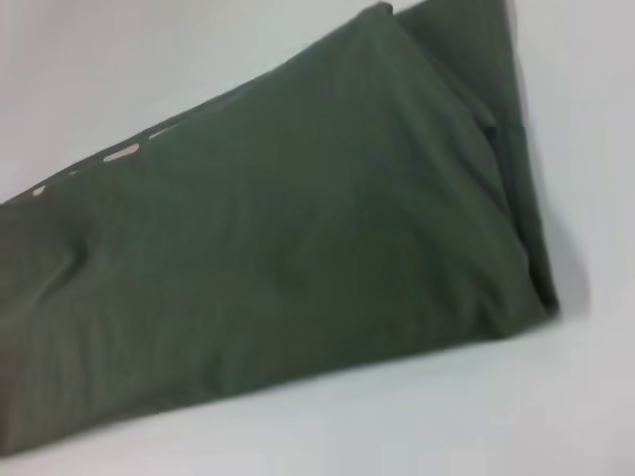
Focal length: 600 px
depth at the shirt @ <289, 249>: 13.3 inches
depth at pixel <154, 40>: 22.7 inches
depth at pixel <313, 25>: 17.4 inches
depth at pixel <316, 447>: 10.6 inches
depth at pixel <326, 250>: 12.7 inches
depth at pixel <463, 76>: 13.1 inches
